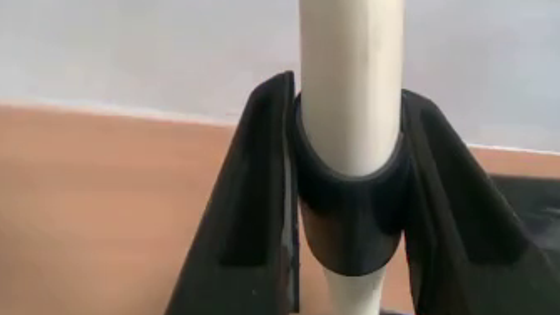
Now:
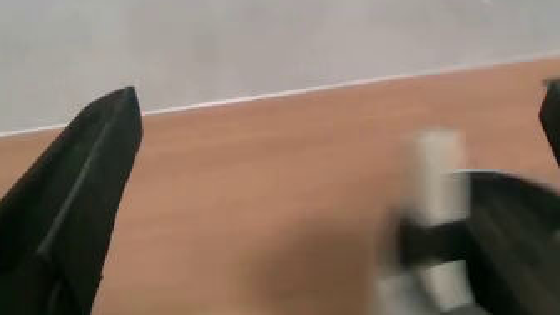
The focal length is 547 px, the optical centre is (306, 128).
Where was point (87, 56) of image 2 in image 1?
[20, 32]
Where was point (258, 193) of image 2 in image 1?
[174, 235]
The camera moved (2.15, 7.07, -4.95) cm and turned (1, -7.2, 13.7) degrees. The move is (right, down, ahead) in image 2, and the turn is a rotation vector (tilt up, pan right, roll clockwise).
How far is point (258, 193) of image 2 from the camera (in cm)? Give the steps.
In image 1: (174, 235)
Lens distortion: small
With the camera's turn undone = (174, 235) rotated by (-1, 7.2, -13.7) degrees = (273, 262)
Disparity in y = 262 − 193 = 69 px
Pixels from centre = 262 − 128 = 134 px
Depth = (focal length × move down − pixels from centre × move ahead) ÷ disparity = (547 × 7.07 − 134 × (-4.95)) ÷ 69 = (3867.29 − (-663.3)) ÷ 69 = 4530.59 ÷ 69 = 65.7 cm
